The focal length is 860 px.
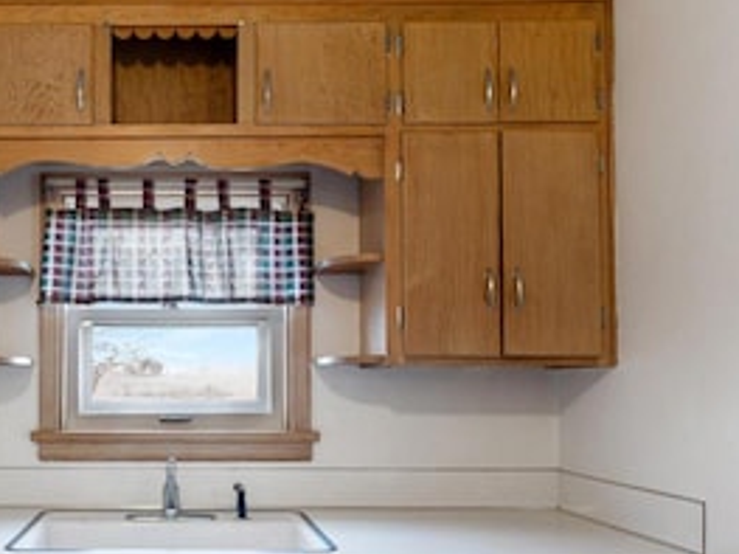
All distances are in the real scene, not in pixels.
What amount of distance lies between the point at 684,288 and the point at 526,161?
1.82 ft

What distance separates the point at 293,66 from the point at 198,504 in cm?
134

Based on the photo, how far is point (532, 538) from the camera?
2.31 meters

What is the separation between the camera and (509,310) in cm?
256

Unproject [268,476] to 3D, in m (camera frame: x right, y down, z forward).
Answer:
(-0.32, 0.63, 2.69)

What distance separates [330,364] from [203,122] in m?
0.84

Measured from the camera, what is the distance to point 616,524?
2.52 metres

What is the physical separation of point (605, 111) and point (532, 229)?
0.38m

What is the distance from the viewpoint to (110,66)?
2.42 metres

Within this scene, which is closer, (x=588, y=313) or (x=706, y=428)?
(x=706, y=428)

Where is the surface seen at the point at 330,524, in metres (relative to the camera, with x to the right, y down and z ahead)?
(-0.11, 0.70, 2.44)

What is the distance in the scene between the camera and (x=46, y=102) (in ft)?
7.64

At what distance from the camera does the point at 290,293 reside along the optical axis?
8.83ft

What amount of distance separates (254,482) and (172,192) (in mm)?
946

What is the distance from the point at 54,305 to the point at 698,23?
1853 millimetres

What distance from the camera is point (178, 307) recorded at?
2694 mm

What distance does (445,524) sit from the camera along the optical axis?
249 centimetres

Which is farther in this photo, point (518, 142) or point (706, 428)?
point (518, 142)

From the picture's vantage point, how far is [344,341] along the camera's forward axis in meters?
2.83

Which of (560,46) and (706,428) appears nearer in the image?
(706,428)

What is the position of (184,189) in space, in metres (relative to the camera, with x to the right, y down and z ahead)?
(-0.58, -0.27, 2.68)
